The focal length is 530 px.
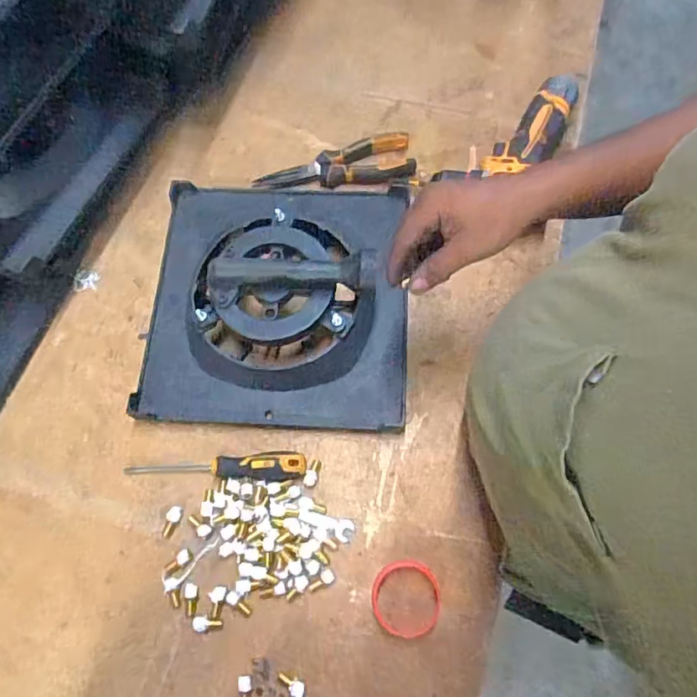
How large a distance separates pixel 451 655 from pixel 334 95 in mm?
705

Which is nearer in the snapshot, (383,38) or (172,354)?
(172,354)

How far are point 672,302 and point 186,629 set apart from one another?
51.6cm

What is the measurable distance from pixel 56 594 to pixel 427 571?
389 millimetres

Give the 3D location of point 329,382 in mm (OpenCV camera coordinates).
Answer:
(-21, 38, 586)

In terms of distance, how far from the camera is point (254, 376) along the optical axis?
59.2 centimetres

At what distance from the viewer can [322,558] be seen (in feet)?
1.744

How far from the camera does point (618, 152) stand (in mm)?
406

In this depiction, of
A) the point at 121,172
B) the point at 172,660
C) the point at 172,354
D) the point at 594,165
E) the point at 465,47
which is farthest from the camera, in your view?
the point at 465,47

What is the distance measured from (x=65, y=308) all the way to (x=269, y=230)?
279mm

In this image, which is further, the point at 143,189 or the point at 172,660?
the point at 143,189

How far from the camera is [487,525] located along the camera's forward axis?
0.544m

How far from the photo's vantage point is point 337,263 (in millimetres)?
539

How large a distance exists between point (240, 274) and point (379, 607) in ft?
1.190

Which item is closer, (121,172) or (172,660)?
(172,660)

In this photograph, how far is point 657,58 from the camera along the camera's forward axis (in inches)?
65.36

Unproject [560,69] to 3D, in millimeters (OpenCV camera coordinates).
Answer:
(292, -383, 722)

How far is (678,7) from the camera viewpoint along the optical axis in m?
1.638

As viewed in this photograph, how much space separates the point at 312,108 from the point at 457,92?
20.2 centimetres

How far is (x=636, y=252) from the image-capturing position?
0.961 feet

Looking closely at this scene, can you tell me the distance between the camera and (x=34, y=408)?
61.4 cm

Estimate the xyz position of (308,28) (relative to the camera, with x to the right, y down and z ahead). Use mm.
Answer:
(-60, -481, 790)

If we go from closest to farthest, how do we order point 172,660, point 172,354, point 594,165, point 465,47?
point 594,165 < point 172,660 < point 172,354 < point 465,47
